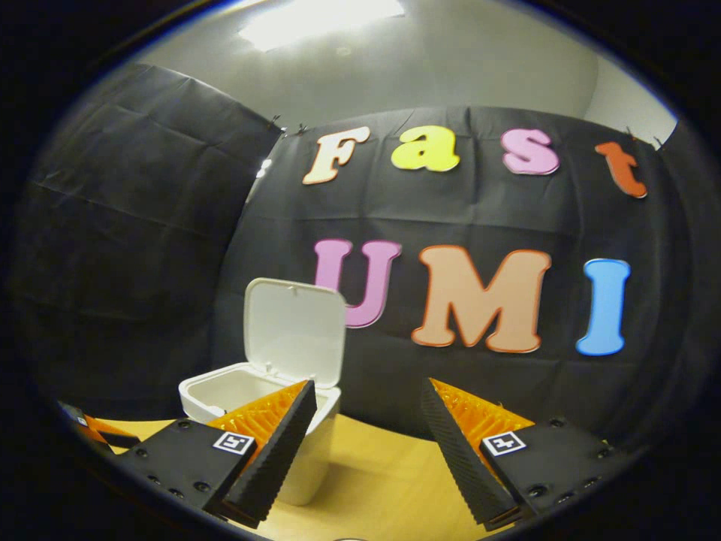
**Question:** camera to the spot at pixel (507, 243) distance pls
I need it in inches.
**Answer:** about 21.3in

**Question:** Need depth of the spot at pixel (499, 162) from the camera. I need it in inches.
**Answer:** about 24.0in

**Question:** The spot at pixel (398, 469) closer than 6.3in to the lens? (yes/no)
**Answer:** no

**Question:** When you look at this photo, can you tell me which of the two, the spot at pixel (349, 258) or the spot at pixel (271, 222), is positioned farther away from the camera that took it?
**Answer:** the spot at pixel (271, 222)

**Question:** How much extra distance from the camera does the spot at pixel (418, 137) have compared with the spot at pixel (233, 391) in inches?
**Answer:** about 17.7in

**Question:** Can you estimate how far the spot at pixel (418, 137) is from the spot at pixel (499, 162) in inches?
**Answer:** about 12.0in

